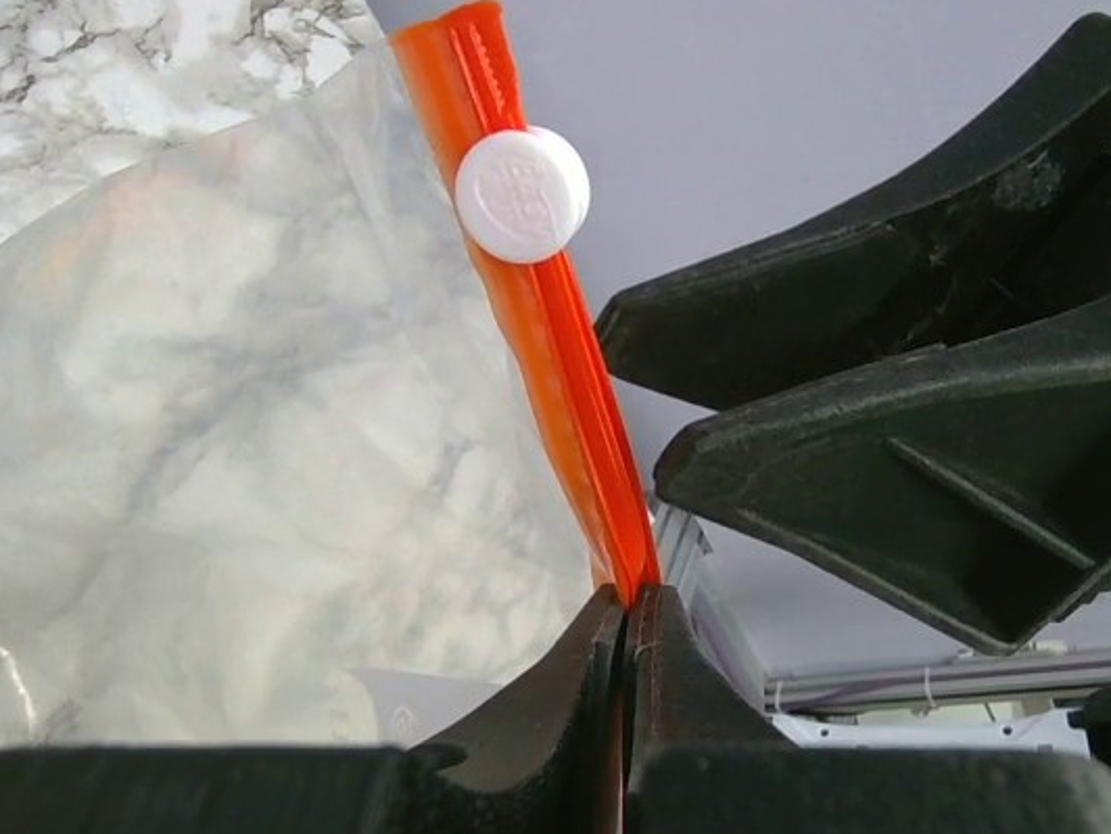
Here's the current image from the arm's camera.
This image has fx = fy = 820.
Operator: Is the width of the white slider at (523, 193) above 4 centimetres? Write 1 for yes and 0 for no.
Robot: 0
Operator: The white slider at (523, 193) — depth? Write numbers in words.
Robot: Ten centimetres.
